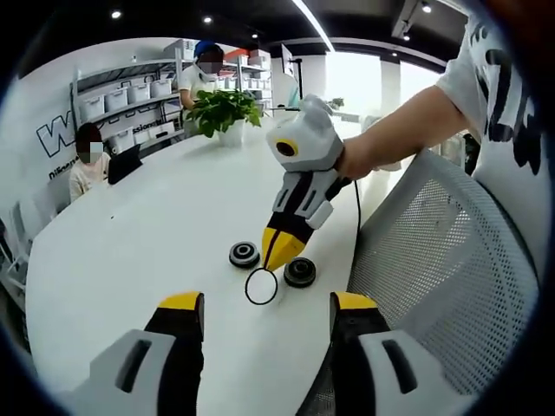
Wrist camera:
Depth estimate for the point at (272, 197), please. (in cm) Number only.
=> 42.0
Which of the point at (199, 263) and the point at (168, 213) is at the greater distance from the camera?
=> point at (168, 213)
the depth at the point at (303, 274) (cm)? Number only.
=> 22.6
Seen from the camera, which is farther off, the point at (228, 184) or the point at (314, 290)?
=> point at (228, 184)
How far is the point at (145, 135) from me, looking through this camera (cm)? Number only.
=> 185.2
